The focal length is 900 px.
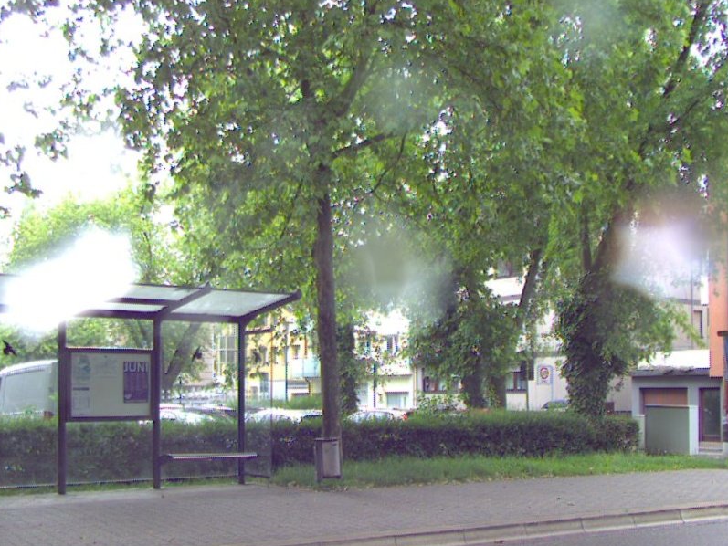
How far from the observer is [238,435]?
14.0 metres

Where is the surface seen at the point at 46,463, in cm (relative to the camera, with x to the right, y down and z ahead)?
(-514, 295, 1381)

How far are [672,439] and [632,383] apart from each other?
1927 centimetres

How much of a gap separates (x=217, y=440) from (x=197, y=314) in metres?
3.12

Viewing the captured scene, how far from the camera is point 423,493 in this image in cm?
1245

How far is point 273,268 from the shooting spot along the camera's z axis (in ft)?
55.4

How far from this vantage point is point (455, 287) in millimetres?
28066

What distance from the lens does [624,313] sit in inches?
856

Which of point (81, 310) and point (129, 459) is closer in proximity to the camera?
point (81, 310)

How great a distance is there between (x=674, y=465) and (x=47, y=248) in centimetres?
3029

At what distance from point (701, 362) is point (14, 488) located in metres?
32.3

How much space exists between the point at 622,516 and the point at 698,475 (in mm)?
4540

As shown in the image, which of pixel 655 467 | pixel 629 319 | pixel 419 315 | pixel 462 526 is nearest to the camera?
pixel 462 526

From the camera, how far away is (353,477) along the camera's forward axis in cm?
1384

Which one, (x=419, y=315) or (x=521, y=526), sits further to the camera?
(x=419, y=315)

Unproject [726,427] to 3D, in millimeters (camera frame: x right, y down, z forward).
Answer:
(8847, 3754, 23503)

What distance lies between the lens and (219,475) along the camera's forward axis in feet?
46.6

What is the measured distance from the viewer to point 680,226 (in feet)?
62.9

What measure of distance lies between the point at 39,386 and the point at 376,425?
22.2ft

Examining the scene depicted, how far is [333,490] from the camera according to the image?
12213 mm

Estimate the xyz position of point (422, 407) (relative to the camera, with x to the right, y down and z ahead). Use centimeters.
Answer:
(121, 280, 1961)

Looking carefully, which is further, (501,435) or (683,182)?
(501,435)

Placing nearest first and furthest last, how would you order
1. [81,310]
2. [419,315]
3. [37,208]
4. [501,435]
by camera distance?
[81,310], [501,435], [419,315], [37,208]
